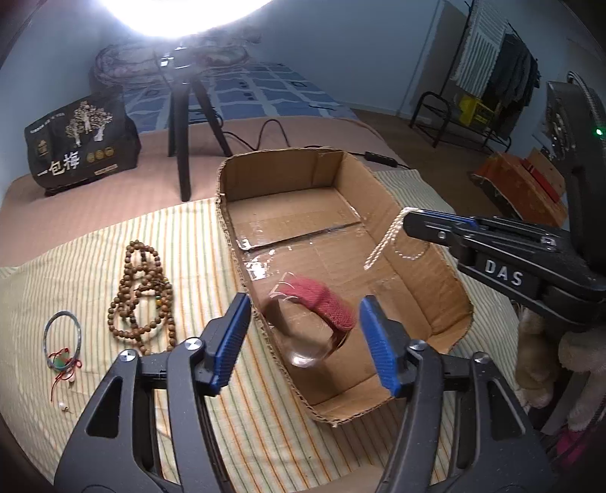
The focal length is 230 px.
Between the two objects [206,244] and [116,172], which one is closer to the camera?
[206,244]

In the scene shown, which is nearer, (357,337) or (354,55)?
(357,337)

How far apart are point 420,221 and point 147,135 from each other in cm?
50.6

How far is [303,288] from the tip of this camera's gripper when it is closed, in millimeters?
7

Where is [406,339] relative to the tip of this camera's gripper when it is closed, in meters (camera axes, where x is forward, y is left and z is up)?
(-0.054, -0.039, -0.003)

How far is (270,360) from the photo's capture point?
174mm

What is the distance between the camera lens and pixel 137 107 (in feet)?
1.62

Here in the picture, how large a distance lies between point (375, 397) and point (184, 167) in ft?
1.05

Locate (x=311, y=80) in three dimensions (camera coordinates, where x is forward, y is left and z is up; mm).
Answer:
(1370, -52, 1116)

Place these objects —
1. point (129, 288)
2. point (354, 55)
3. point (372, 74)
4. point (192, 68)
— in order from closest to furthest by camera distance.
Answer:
point (129, 288) → point (192, 68) → point (354, 55) → point (372, 74)

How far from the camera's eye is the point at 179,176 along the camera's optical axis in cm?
27.1

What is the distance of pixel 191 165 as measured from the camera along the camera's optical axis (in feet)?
1.07

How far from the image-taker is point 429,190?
38.6 centimetres

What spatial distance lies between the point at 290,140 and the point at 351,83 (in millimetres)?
1491

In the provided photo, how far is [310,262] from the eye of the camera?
23.9 centimetres

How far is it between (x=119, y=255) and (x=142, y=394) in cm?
22.0

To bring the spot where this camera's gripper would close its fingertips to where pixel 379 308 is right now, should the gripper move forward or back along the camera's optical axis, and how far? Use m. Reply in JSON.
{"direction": "back", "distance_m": 0.031}

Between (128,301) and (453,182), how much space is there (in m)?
1.51

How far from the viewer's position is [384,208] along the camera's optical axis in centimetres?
25.4

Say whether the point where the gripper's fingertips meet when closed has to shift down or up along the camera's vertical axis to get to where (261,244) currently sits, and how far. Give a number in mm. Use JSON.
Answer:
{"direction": "up", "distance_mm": 30}

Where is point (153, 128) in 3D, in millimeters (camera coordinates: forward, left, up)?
(412, 346, 256)

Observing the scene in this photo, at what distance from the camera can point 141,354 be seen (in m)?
0.15

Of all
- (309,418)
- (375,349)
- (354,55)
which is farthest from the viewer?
(354,55)

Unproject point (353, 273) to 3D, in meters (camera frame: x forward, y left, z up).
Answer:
(0.240, -0.052, -0.036)

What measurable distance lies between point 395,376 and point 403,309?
174 millimetres

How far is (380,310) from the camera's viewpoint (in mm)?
98

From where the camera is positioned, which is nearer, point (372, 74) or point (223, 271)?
point (223, 271)
